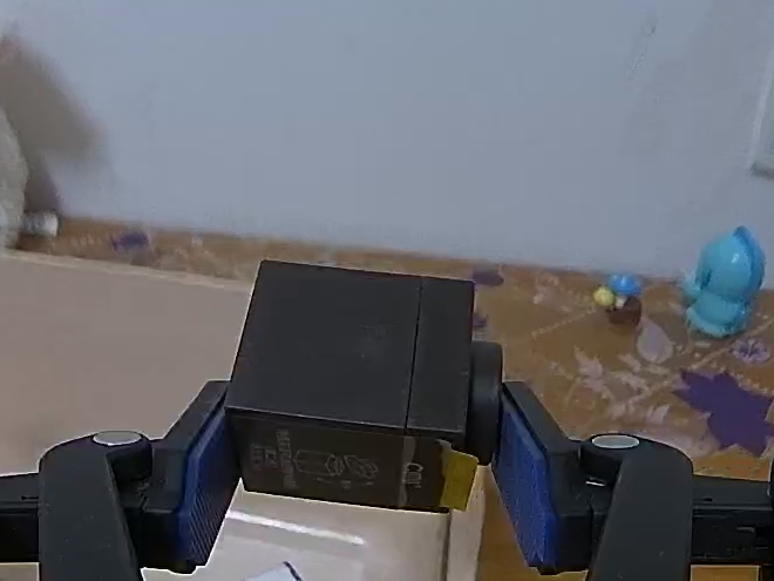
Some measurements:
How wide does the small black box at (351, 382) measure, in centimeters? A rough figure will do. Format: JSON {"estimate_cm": 4}
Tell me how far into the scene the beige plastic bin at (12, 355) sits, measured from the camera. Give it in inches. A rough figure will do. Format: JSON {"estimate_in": 14}
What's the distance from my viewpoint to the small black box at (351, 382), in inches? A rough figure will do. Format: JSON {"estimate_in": 5}
